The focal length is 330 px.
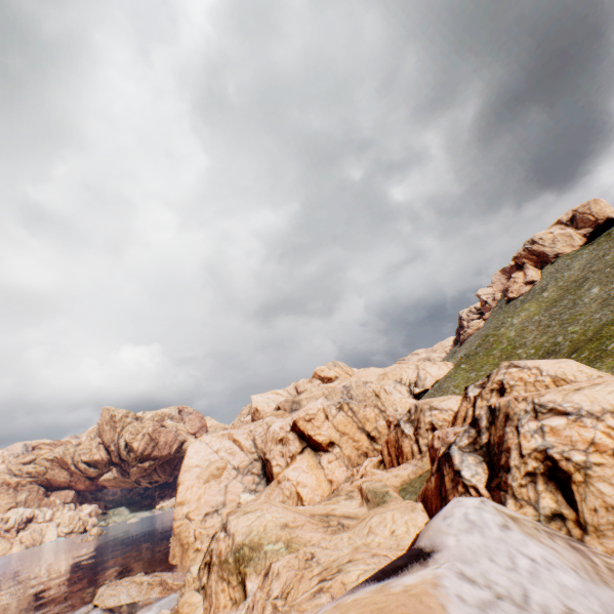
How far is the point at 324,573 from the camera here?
1538 centimetres

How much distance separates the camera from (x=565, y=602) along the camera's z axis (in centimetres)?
402

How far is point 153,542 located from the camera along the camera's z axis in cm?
7524

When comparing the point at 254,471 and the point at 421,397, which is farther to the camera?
the point at 421,397

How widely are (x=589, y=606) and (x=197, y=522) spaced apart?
71.4m

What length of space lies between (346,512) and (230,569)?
38.4 feet

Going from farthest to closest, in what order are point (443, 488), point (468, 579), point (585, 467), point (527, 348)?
point (527, 348), point (443, 488), point (585, 467), point (468, 579)

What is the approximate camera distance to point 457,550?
15.1 ft

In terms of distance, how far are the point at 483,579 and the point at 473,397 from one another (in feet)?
99.8

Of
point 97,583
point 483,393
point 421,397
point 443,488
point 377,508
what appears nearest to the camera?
point 443,488

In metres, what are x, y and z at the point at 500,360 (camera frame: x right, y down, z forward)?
(38.78, 10.85, 66.88)

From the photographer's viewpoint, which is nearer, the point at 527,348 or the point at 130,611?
the point at 130,611

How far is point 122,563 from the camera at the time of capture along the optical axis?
62439 millimetres

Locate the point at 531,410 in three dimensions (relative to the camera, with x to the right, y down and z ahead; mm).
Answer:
(10324, 4808, 15418)

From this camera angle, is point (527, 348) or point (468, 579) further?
point (527, 348)

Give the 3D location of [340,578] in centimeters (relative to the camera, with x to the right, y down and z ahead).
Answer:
(144, 1172, 1425)

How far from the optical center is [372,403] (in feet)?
221

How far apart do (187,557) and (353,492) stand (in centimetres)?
3596

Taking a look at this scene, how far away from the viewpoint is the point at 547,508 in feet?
42.5

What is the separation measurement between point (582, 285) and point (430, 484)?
242 ft

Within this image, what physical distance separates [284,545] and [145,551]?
64.0 m

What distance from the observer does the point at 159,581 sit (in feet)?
139

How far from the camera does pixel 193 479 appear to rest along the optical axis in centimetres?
6594
